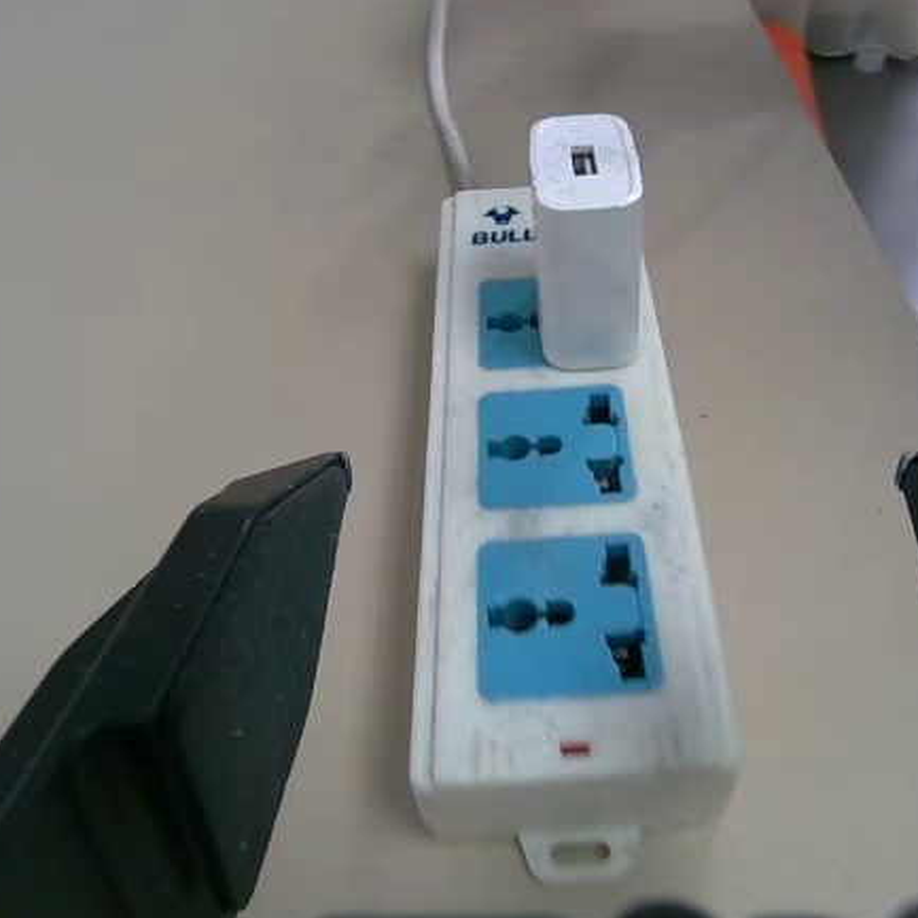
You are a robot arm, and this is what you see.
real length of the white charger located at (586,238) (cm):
5.6
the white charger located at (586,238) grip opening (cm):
2.1
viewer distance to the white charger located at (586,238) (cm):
17.2
